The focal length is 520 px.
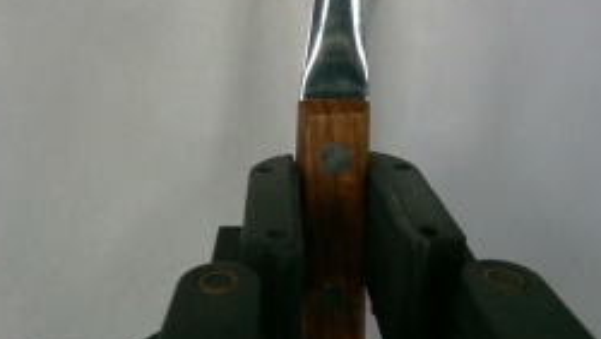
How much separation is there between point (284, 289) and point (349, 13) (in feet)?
0.15

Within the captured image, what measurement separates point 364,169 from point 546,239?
0.06 metres

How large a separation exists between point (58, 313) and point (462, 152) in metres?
0.11

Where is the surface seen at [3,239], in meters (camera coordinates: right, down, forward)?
(-0.075, 0.018, 0.129)

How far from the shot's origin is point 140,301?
130mm

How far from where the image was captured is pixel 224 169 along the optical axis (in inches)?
5.03

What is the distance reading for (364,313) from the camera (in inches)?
3.72

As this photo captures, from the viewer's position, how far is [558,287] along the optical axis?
0.13 meters

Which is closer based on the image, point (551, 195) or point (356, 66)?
point (356, 66)

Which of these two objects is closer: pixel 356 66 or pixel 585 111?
pixel 356 66

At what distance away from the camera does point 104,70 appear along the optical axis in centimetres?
12.7

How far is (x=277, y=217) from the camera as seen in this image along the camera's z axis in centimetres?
7.8

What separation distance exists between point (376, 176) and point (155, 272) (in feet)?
0.22

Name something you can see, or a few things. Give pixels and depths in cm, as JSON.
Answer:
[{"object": "brown handle", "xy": [330, 186], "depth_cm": 9.0}]

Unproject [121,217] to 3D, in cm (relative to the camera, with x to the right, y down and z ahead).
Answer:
(-4.5, 1.2, 12.9)

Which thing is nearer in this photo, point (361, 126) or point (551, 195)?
point (361, 126)

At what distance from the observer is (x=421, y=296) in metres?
0.07

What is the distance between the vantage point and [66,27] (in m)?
0.13
